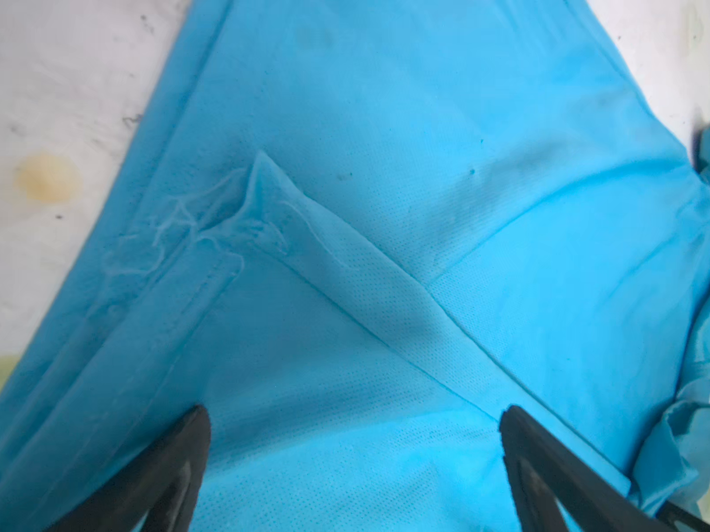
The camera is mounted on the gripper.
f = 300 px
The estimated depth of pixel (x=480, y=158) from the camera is 136 millimetres.
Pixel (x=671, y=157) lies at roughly 229 millimetres from the camera.
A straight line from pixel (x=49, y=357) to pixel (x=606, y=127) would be 283 millimetres long.
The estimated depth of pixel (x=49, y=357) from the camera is 83 millimetres.
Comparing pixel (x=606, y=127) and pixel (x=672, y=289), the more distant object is pixel (x=672, y=289).
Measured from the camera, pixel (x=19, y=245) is 79 millimetres away.
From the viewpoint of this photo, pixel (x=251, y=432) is 106 millimetres away.
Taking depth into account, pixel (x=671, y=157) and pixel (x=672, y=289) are 99 millimetres apart.
